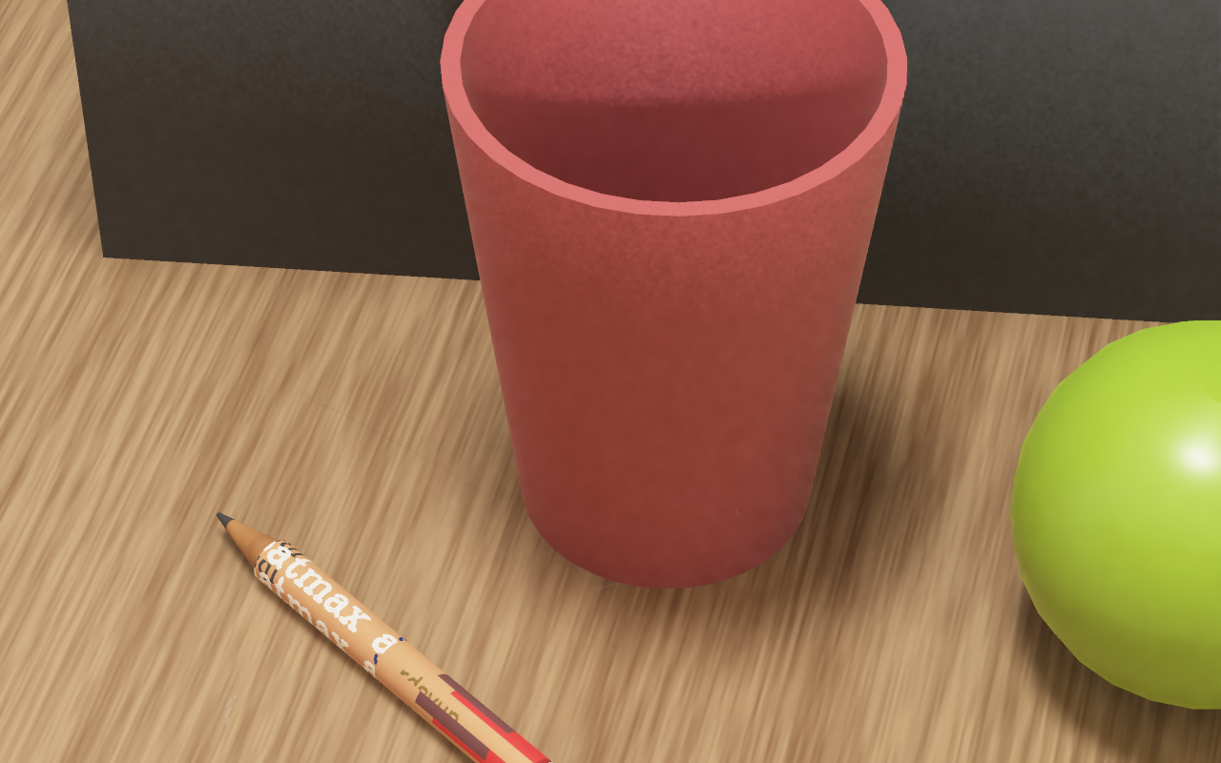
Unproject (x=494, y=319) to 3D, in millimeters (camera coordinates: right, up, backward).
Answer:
(-18, 10, -536)

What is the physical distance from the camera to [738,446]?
53.5 cm

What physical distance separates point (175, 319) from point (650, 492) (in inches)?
4.37

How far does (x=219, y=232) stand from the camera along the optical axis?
61.2 centimetres

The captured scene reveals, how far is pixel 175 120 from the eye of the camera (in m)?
0.594

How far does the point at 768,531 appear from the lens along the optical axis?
22.01 inches

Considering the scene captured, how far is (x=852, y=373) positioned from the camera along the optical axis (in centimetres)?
59.8

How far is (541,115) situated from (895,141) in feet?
0.228

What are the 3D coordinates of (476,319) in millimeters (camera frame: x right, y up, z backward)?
(-24, 11, -607)

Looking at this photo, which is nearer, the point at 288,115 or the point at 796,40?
the point at 796,40

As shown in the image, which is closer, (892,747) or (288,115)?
(892,747)

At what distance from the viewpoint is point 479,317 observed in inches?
23.93

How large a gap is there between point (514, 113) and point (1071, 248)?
0.370ft

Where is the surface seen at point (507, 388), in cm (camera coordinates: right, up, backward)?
(-1.7, -0.1, -54.7)

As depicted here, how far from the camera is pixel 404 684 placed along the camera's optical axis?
539 mm

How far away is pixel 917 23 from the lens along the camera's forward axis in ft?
1.851

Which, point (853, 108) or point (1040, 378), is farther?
point (1040, 378)

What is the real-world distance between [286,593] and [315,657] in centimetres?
1.2

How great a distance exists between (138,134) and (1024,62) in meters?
0.156

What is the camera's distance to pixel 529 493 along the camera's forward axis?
0.564m

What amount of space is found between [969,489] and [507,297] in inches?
3.93
